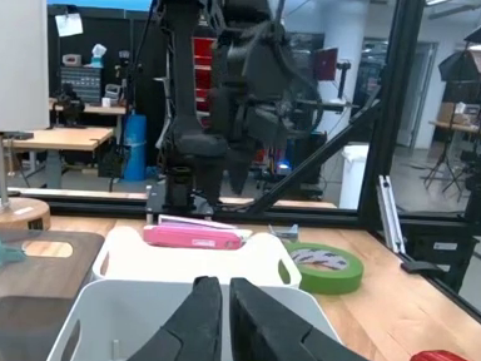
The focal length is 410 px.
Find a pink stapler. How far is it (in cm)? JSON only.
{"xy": [179, 232], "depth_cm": 49.3}
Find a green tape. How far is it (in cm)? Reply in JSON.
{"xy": [330, 267], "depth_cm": 54.3}
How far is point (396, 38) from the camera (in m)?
0.673
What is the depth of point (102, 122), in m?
3.717
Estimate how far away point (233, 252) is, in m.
0.493
